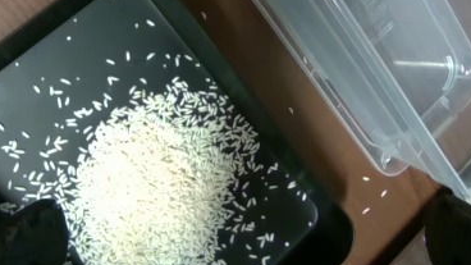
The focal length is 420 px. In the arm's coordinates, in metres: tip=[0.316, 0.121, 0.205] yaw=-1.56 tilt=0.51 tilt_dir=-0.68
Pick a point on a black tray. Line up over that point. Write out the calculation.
Black tray: pixel (90, 27)
Spot straight below the gripper: (141, 99)
Offset right in the image ≈ -0.032 m
Offset up in the image ≈ 0.049 m
Image right, in the arm's axes = (cos(yaw), sin(yaw)) = (cos(-1.56), sin(-1.56)) = (0.011, -1.000)
Image up, in the arm's axes = (-sin(yaw), cos(yaw)) = (1.000, 0.011)
Move = offset right * image right + offset up * image up = -0.032 * (0.011, -1.000) + 0.049 * (1.000, 0.011) = (0.049, 0.033) m
New position = tip + move = (0.316, 0.121) + (0.049, 0.033) = (0.365, 0.154) m
Length of the move = sqrt(0.049^2 + 0.033^2) = 0.059 m
Lined up before the move (within 0.02 m)? 0.059 >= 0.02, so no
